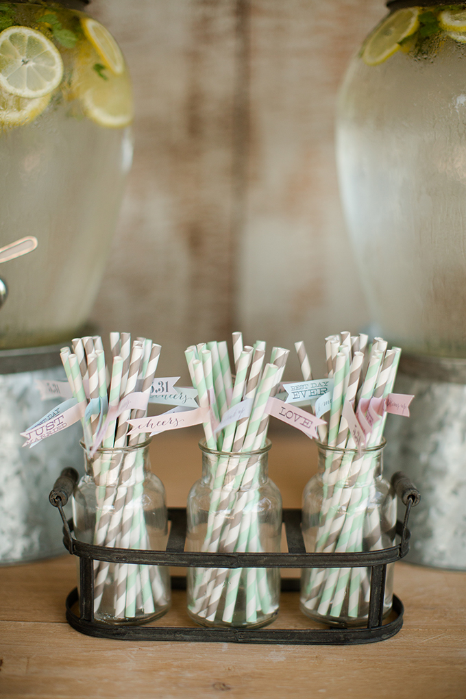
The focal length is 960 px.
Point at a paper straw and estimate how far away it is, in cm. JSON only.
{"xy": [249, 395], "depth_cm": 65.2}
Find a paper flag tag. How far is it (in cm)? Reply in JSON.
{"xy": [170, 421], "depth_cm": 65.4}
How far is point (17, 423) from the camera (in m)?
0.775
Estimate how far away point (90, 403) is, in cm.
64.9
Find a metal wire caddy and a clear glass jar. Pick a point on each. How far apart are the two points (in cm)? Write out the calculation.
Metal wire caddy: pixel (236, 560), depth ≈ 64.7 cm
Clear glass jar: pixel (234, 528), depth ≈ 65.8 cm
Offset in the image plane ≈ 2.0 cm
Depth offset = 65.8 - 64.7 = 1.1 cm
Straight-line distance = √(offset in the image plane² + depth offset²) = √(2.0² + 1.1²) = 2.3 cm
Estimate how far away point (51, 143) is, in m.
0.740
